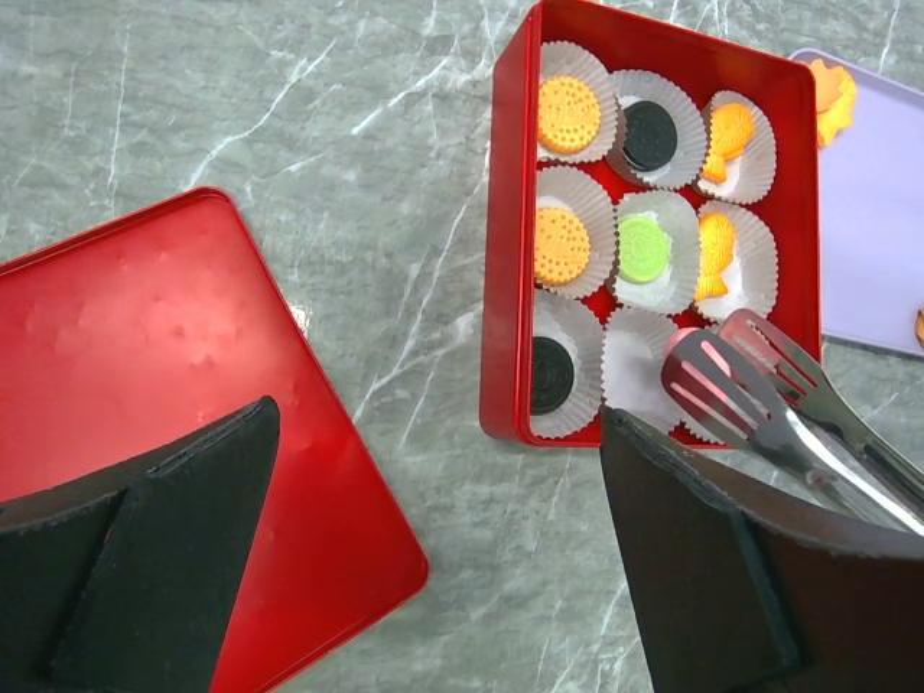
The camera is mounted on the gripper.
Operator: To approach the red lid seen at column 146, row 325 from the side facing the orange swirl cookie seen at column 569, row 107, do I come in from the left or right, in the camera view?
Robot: right
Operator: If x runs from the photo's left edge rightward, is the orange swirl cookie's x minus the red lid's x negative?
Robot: no
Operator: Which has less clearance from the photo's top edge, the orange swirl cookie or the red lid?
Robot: the orange swirl cookie
